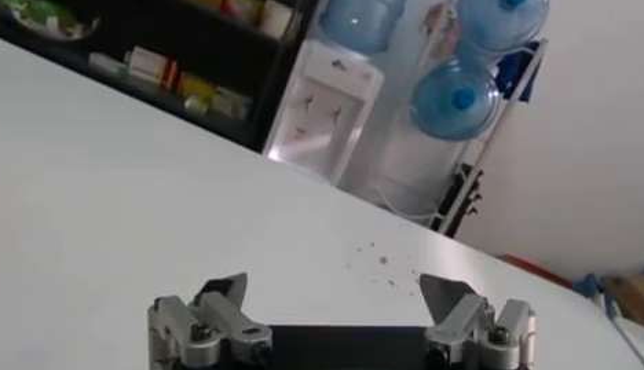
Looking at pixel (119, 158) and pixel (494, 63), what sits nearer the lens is pixel (119, 158).
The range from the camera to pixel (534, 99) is one hundred eighty-one centimetres.
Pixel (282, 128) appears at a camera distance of one hundred sixty centimetres.
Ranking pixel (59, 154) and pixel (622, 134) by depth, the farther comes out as pixel (622, 134).
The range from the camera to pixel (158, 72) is one hundred eighty-three centimetres.
